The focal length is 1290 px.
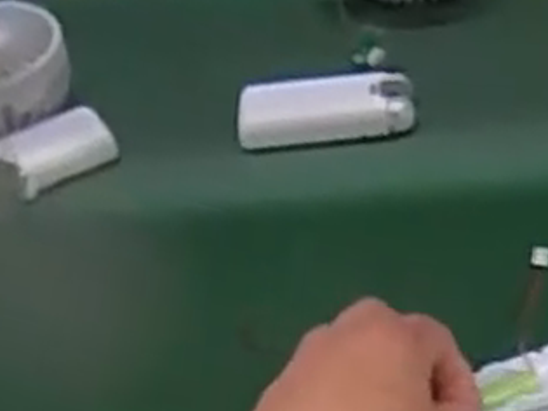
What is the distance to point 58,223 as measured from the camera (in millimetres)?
655

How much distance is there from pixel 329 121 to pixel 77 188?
135 mm

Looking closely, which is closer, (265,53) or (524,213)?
(524,213)

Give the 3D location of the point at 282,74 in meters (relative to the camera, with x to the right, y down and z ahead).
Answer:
(0.006, -0.072, 0.717)

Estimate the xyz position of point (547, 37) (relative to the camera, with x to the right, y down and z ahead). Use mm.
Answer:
(150, -92, 700)

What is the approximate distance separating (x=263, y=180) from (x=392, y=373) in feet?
0.834

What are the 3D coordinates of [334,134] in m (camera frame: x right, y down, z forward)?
(0.033, -0.037, 0.686)

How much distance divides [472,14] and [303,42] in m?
0.097

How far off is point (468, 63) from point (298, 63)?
0.095 metres

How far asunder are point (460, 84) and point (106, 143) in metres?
0.191

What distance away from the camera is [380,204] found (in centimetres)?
66.2

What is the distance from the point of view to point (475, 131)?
67.7cm

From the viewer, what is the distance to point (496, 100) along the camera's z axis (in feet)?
2.247

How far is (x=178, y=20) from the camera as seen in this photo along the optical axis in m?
0.764

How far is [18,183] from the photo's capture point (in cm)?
66.8

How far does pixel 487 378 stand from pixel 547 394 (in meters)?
0.027

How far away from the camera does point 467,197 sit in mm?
657

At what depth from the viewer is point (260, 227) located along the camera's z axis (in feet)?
2.160

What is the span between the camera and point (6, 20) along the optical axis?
0.720 meters
